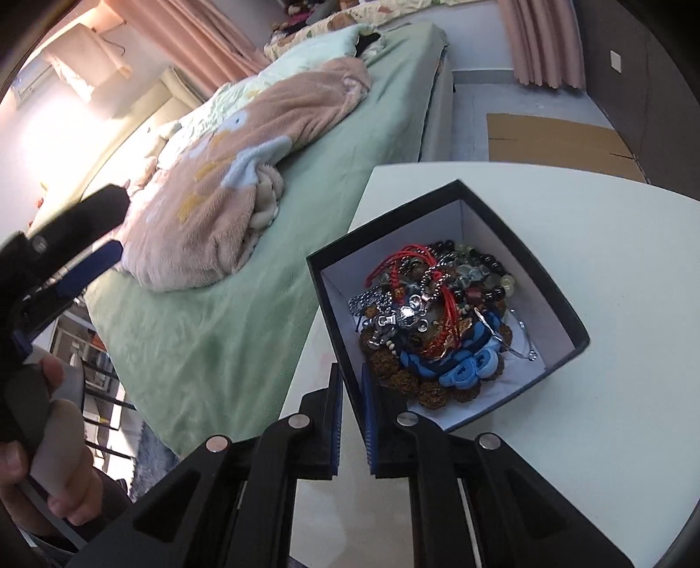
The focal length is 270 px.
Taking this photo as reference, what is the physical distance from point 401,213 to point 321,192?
190mm

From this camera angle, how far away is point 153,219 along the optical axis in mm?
369

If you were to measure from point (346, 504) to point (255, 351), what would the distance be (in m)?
0.152

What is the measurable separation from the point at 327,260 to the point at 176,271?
254 millimetres

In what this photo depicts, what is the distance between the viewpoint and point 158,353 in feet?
1.039

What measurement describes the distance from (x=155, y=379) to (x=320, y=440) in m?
0.350

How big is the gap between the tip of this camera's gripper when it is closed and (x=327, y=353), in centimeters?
6.7

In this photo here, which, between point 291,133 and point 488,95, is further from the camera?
point 488,95

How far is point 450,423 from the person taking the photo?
0.137 meters

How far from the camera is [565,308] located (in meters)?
0.087

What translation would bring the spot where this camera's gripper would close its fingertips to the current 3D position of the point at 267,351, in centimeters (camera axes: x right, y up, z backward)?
(-7.4, -0.9, -9.7)

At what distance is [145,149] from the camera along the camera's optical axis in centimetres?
97.7

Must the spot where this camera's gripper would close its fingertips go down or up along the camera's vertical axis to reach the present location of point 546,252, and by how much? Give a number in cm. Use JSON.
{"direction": "up", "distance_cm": 7.1}

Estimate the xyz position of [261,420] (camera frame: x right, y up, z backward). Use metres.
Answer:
(-0.072, -0.100, -0.197)

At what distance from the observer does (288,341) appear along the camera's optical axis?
8.77 inches

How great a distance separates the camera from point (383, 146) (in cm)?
32.4

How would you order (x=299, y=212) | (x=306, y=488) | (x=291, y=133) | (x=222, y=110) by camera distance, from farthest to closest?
(x=222, y=110)
(x=291, y=133)
(x=299, y=212)
(x=306, y=488)

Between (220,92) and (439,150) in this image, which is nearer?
(439,150)

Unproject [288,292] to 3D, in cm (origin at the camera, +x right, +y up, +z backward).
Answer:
(-5.7, 0.6, -24.7)

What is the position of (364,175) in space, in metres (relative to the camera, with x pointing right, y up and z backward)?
(0.017, 0.144, -0.290)

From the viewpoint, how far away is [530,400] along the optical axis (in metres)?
0.124

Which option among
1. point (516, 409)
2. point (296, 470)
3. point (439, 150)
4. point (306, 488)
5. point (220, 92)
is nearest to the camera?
point (296, 470)

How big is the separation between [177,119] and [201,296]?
2311 millimetres

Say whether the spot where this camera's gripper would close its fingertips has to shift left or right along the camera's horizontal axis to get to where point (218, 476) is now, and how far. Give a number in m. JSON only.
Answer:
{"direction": "left", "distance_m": 0.034}

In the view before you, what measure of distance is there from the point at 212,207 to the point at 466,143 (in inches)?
39.50

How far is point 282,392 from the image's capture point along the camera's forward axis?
0.667 feet

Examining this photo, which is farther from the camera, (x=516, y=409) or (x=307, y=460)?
(x=516, y=409)
